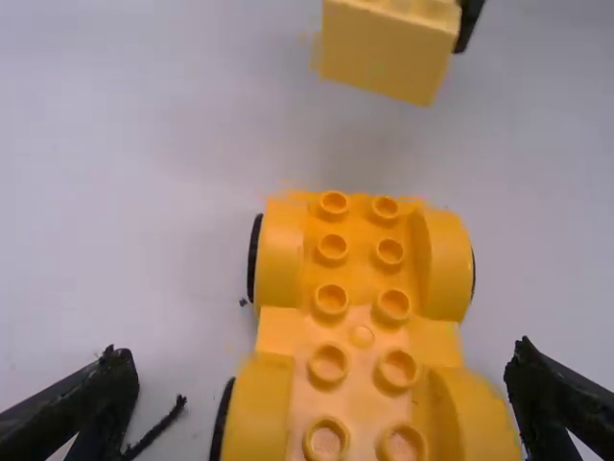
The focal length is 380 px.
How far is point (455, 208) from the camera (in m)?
0.151
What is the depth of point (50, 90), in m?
0.174
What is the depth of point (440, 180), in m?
0.160
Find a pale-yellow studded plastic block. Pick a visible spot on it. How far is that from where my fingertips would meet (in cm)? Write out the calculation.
Where the fingertips would meet: at (317, 370), depth ≈ 9.5 cm
Pale-yellow studded plastic block: at (389, 47), depth ≈ 8.9 cm
Forward = object depth - fingertip depth = 8.9 - 9.5 = -0.6 cm
Right of the fingertips ≈ 1.7 cm
Down from the fingertips ≈ -7.9 cm
Distance = sqrt(forward^2 + right^2 + down^2) = sqrt((-0.6)^2 + 1.7^2 + (-7.9)^2) = 8.1 cm
